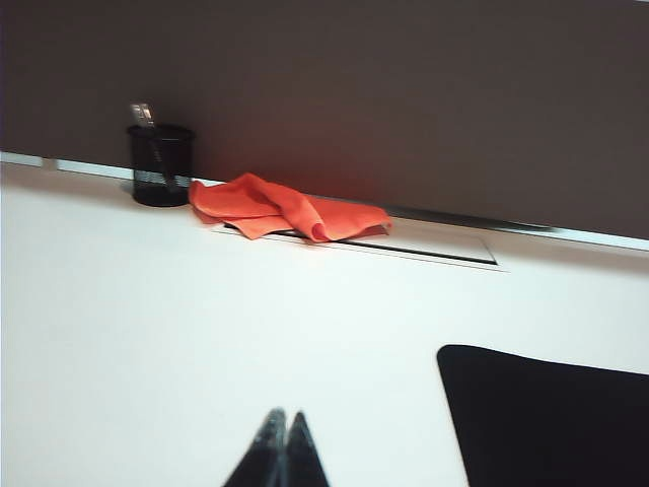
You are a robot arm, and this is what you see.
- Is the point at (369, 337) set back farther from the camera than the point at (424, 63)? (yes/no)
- No.
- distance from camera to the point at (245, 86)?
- The camera is separated from the point at (245, 86) by 66.6 centimeters.
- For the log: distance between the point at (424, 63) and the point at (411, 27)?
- The segment joining the point at (424, 63) and the point at (411, 27) has a length of 4.9 centimeters.
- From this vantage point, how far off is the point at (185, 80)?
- Measured from the camera, the point at (185, 80) is 66.9 centimeters away.
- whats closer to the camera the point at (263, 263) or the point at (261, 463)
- Between the point at (263, 263) and the point at (261, 463), the one that comes first in depth is the point at (261, 463).
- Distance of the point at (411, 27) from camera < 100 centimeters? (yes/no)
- Yes.
